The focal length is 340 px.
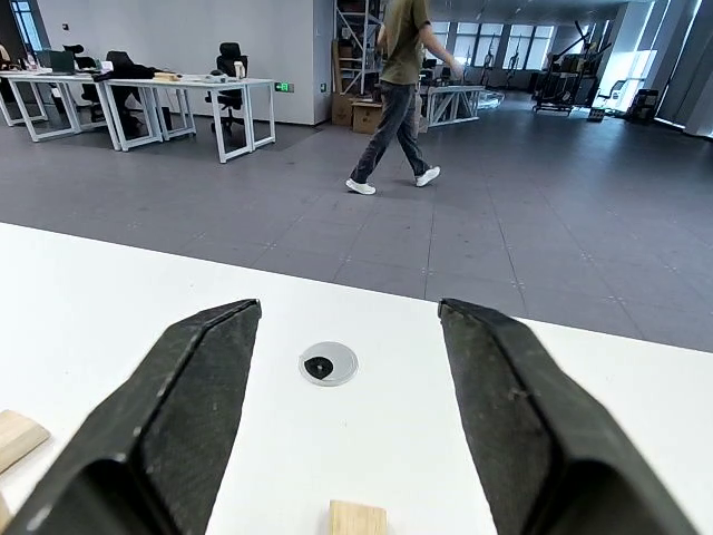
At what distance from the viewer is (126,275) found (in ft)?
1.48

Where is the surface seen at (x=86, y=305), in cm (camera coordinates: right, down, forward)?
(-31.1, 1.9, 39.6)

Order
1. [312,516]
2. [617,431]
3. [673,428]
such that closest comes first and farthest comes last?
[617,431] → [312,516] → [673,428]

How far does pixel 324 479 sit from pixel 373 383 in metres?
0.10

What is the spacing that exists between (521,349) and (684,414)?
37.0cm

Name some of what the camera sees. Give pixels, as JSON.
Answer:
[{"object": "round cable grommet", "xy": [329, 365]}]

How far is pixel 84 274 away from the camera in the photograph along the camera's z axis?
0.45 meters

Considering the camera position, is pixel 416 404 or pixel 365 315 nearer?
pixel 416 404

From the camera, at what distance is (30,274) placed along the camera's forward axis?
0.44m

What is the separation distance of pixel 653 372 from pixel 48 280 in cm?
71.0

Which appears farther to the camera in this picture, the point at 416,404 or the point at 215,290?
the point at 215,290

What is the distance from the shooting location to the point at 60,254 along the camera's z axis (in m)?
0.49

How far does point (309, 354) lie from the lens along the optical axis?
0.35 metres

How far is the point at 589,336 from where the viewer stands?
384 millimetres

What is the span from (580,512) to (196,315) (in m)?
0.08

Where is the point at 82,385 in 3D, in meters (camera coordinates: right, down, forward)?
(-0.241, 0.086, 0.304)

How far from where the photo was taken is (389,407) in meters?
0.30

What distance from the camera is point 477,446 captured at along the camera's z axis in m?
0.08
